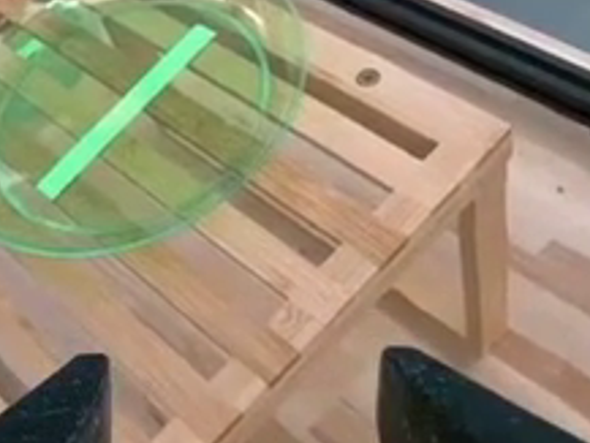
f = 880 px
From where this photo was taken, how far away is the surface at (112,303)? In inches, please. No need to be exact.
about 13 inches

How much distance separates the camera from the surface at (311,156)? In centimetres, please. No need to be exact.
about 34 centimetres

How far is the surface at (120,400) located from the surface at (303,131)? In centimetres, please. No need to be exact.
about 12 centimetres

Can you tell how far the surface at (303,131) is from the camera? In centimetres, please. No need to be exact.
about 34 centimetres

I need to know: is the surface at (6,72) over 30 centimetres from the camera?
yes

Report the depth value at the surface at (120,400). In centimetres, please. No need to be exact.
about 30 centimetres

